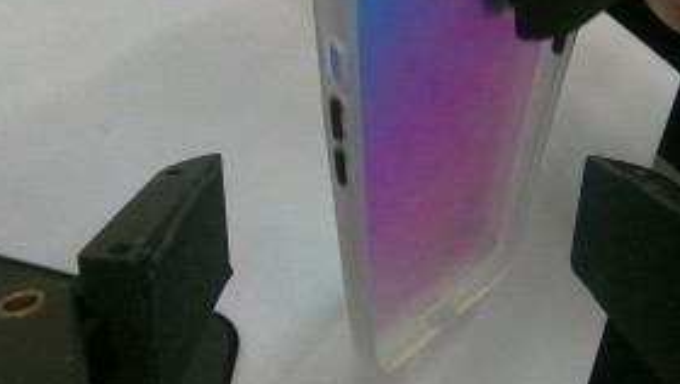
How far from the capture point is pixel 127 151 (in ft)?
0.750

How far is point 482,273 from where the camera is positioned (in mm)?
258

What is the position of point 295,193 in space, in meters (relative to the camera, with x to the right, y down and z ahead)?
(-0.021, 0.001, 0.251)

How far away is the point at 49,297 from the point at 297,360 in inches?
6.12

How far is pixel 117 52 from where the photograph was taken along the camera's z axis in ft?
0.829

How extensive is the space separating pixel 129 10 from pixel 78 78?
0.052m

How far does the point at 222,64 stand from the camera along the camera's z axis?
274 millimetres

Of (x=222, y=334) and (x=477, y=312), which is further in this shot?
(x=477, y=312)

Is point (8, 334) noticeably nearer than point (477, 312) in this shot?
Yes

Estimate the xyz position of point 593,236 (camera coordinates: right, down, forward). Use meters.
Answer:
(0.045, 0.008, 0.094)

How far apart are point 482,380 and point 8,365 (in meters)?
0.219

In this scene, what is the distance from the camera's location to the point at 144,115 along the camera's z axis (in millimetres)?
241

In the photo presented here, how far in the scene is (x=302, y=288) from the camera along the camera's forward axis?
0.228m

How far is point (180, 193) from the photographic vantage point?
0.273 ft

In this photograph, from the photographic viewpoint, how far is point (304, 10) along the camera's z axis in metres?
0.317

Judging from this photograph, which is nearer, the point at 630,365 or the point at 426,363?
the point at 426,363

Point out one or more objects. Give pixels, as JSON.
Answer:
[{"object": "phone case", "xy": [440, 120]}]

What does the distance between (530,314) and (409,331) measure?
0.251 feet
